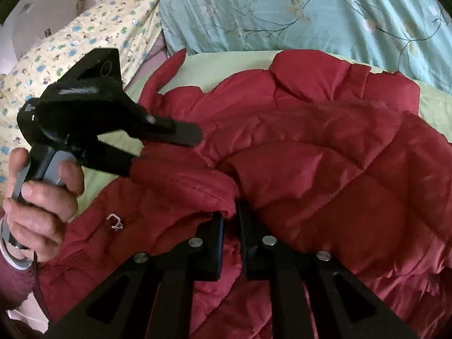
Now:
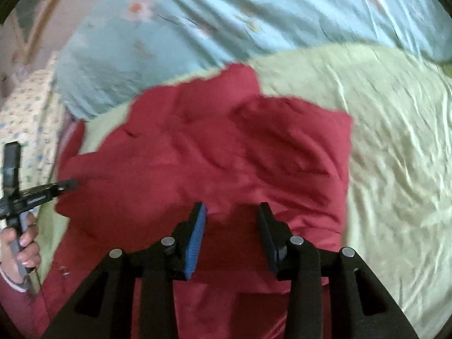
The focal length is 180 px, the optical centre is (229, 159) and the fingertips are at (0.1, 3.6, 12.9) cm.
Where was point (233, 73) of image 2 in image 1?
[406, 82]
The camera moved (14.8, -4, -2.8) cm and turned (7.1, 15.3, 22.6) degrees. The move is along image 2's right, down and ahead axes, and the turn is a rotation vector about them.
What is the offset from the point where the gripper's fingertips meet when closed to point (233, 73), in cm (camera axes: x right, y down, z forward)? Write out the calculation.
Match in image 1: (406, 82)
Lens distortion: too large to triangulate
Depth by eye ≈ 24.5 cm
Right of the camera ≈ 0.7 cm
Down from the camera ≈ -12.7 cm
Offset = (right, down, depth) − fingertips = (0.7, -12.7, 24.5) − (0.1, 3.6, 12.9) = (0.6, -16.3, 11.6) cm
Would closing now pinch that exact spot? no
